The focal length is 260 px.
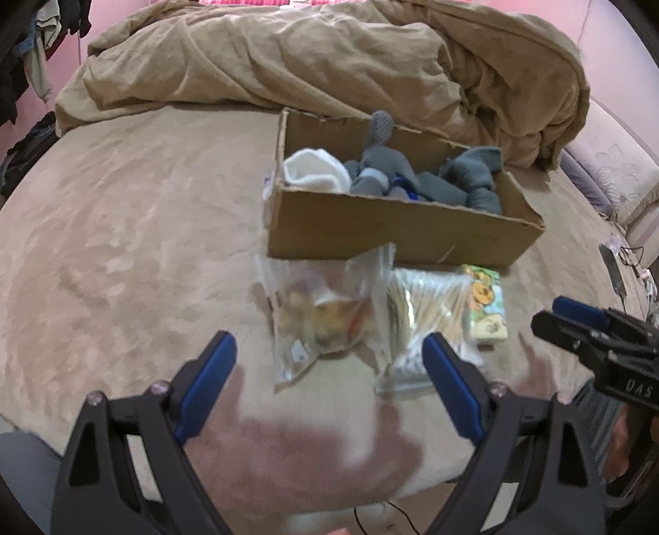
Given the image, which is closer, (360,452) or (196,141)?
(360,452)

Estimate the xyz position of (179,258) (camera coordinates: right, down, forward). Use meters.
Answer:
(-0.114, -0.007, 0.174)

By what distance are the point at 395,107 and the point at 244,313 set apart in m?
0.375

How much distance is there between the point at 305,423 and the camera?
0.136 meters

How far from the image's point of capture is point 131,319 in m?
0.140

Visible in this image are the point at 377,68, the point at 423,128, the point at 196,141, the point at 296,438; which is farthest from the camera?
the point at 423,128

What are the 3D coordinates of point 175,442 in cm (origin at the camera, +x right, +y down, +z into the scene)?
(-4.1, 4.7, 4.8)

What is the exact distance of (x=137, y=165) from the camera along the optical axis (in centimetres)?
23.1

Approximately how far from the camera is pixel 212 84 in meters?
0.305

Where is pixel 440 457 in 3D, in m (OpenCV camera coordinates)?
(0.083, 0.141, 0.139)

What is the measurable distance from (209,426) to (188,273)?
4.23 inches

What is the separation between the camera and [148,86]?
28.7 centimetres

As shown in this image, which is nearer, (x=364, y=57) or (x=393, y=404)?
(x=393, y=404)

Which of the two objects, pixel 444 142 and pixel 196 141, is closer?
pixel 444 142

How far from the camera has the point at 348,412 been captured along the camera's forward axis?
14.4 cm

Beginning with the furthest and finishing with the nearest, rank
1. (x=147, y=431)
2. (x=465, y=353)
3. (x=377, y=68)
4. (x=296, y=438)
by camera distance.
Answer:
1. (x=377, y=68)
2. (x=465, y=353)
3. (x=296, y=438)
4. (x=147, y=431)

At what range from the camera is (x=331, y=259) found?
0.196 metres

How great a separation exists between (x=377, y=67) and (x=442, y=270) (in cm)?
31.6

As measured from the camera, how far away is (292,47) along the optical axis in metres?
0.285

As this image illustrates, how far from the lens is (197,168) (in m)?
0.241

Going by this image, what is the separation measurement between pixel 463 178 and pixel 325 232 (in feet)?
0.590

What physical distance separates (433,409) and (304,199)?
166mm

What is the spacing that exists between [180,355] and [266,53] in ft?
1.362
